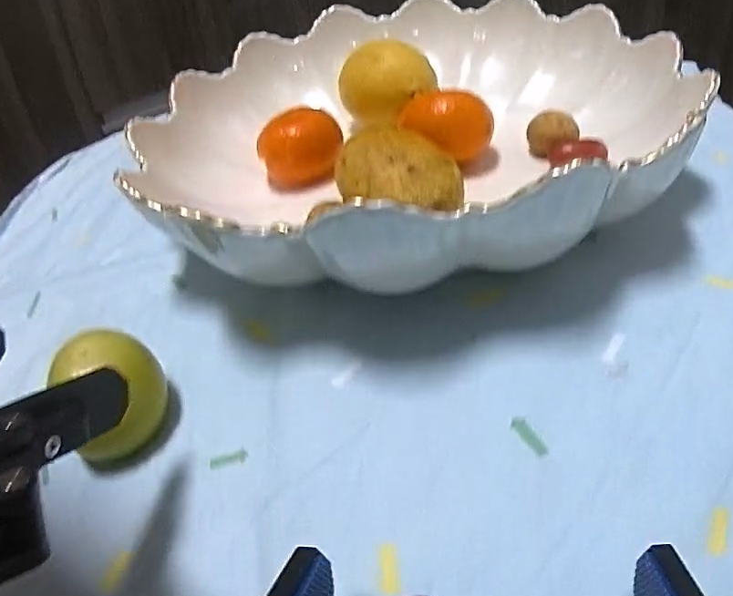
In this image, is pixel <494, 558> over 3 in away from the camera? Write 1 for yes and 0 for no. 1
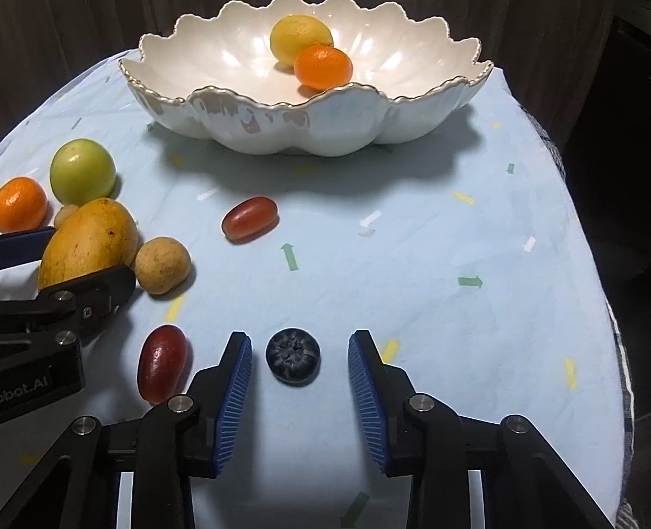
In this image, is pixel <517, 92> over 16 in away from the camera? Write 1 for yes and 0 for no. 1
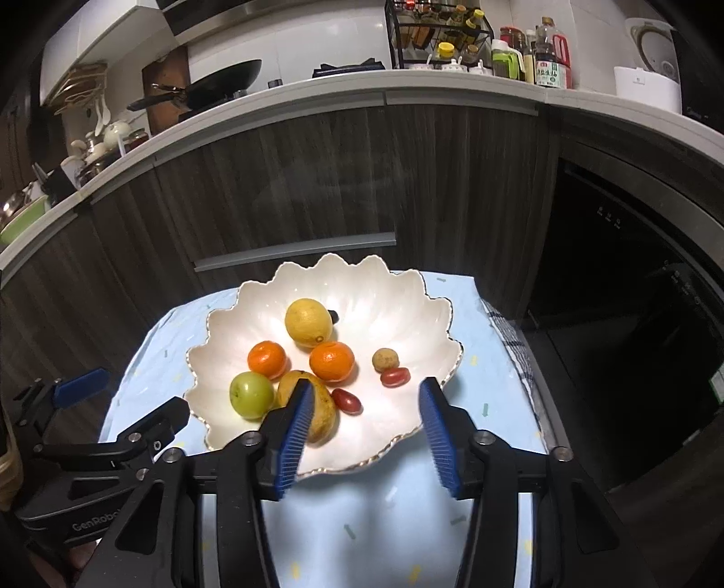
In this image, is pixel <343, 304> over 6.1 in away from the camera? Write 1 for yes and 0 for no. 1
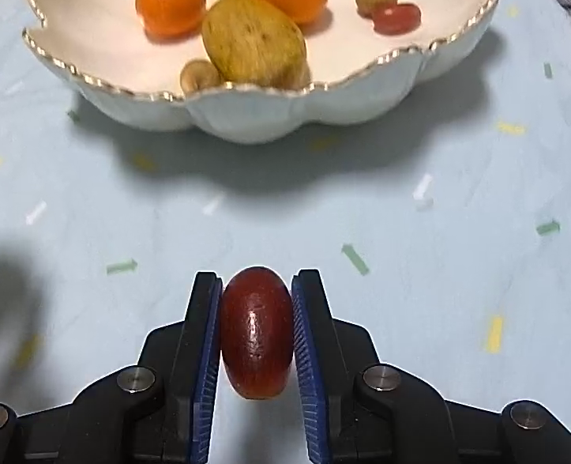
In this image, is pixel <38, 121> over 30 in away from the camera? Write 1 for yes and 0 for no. 0
